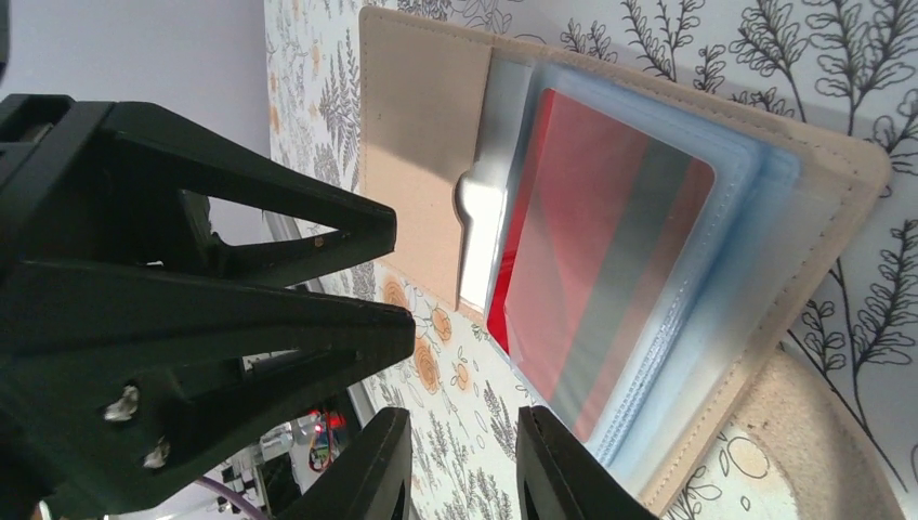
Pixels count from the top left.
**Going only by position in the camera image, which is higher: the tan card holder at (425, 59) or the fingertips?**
The tan card holder at (425, 59)

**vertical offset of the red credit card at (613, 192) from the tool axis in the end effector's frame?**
Up: 40 mm

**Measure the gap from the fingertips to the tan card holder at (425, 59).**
117 mm

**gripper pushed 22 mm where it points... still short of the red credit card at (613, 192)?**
Yes

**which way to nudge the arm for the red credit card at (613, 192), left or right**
Right

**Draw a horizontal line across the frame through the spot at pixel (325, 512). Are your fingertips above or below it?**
Above

